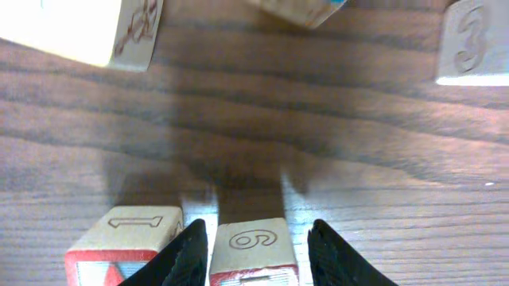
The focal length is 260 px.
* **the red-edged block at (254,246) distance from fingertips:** 4 mm
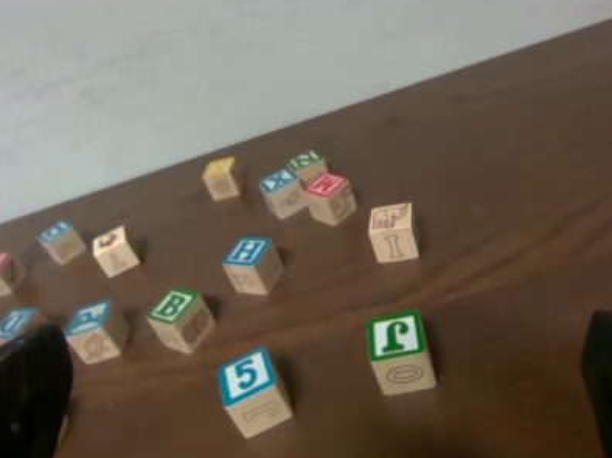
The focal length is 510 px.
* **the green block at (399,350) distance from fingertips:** 180 mm
